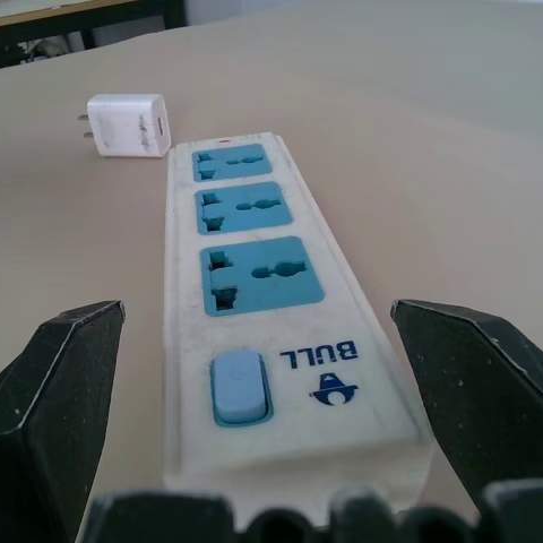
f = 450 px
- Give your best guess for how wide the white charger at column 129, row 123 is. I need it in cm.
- About 4.7 centimetres
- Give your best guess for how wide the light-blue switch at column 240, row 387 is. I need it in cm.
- About 1.2 centimetres
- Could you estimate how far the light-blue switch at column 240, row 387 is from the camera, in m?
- About 0.094 metres
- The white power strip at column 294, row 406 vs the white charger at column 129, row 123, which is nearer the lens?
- The white power strip
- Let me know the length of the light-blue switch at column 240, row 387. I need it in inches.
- About 0.7 inches
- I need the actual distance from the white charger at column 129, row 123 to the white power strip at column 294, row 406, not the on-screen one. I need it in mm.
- About 223 millimetres
